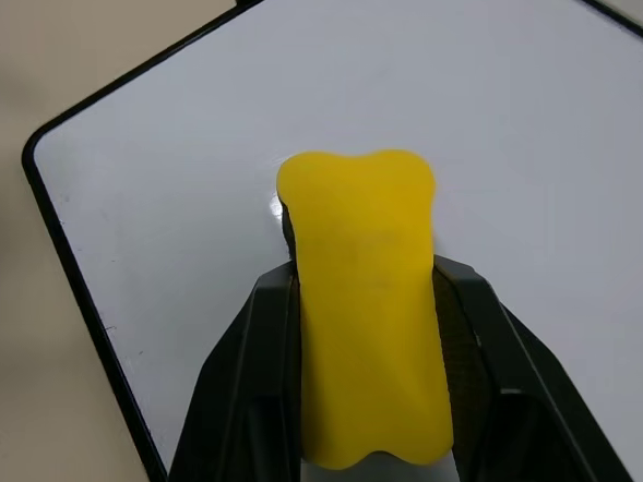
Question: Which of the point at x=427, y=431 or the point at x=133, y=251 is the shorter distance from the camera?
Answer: point at x=427, y=431

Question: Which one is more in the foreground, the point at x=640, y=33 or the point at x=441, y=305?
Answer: point at x=441, y=305

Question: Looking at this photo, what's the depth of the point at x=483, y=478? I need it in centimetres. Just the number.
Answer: 6.8

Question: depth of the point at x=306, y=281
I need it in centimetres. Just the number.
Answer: 8.9

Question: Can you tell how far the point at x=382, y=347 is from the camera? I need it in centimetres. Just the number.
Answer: 8.4

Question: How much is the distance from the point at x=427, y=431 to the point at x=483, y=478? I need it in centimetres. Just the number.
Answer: 1.3

